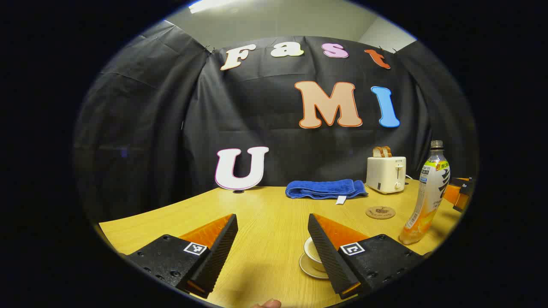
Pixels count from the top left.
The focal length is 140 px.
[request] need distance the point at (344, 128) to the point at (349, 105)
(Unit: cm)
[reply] Looks like 16.3 cm.
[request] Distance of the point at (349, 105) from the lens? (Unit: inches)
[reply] 25.9 in or so.
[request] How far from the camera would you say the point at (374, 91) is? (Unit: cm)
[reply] 60.8 cm, roughly.
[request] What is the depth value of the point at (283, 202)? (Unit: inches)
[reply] Somewhere near 18.7 in.
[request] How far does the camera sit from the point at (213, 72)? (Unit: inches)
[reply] 32.7 in.
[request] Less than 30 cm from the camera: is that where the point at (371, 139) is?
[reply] No.
